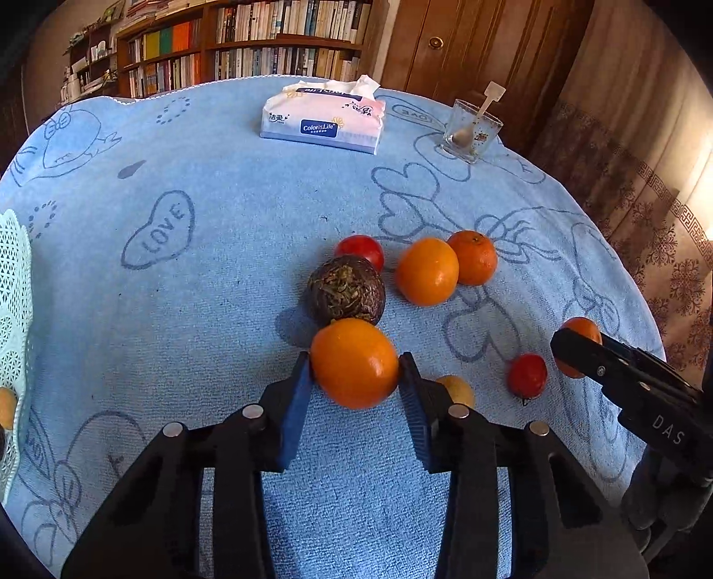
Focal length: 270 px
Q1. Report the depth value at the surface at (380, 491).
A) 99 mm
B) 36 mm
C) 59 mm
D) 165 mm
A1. A

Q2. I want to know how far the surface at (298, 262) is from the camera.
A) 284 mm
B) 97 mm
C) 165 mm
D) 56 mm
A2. C

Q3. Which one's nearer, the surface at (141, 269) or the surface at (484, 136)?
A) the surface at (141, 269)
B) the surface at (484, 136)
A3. A

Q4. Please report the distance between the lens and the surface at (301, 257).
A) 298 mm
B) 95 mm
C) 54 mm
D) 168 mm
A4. D

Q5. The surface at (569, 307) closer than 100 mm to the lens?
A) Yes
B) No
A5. B

